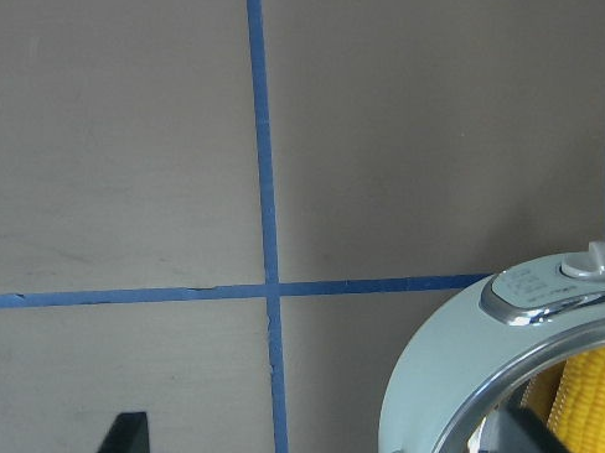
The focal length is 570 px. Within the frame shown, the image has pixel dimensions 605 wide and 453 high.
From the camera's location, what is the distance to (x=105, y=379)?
16.86 inches

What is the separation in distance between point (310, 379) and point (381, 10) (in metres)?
0.266

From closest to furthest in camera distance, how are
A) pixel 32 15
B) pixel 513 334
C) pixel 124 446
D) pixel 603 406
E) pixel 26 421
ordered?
pixel 124 446 < pixel 513 334 < pixel 603 406 < pixel 32 15 < pixel 26 421

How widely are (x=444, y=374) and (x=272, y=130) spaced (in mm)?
195

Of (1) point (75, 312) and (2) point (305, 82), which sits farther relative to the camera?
(1) point (75, 312)

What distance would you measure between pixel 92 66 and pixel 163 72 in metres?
0.051

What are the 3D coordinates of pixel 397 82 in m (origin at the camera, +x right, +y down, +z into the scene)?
(0.065, -0.099, 0.394)

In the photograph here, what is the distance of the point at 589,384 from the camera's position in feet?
1.106

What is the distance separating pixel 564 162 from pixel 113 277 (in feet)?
1.079

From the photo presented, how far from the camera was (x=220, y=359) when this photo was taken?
424 mm

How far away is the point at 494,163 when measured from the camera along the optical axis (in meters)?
0.400

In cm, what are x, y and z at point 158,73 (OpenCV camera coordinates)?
(-10.1, -10.7, 39.5)

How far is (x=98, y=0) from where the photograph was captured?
0.389 m

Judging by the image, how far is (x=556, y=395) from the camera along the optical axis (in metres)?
0.361

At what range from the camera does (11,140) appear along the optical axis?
1.325ft

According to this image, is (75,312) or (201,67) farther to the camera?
(75,312)

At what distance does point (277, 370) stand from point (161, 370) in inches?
3.40

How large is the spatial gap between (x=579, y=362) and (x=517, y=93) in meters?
0.177

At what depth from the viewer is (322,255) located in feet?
1.351

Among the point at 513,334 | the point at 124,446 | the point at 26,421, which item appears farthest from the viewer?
the point at 26,421

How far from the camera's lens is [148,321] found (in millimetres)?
421

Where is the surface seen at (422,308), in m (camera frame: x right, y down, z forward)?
(0.085, 0.059, 0.416)

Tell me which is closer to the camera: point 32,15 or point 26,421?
point 32,15
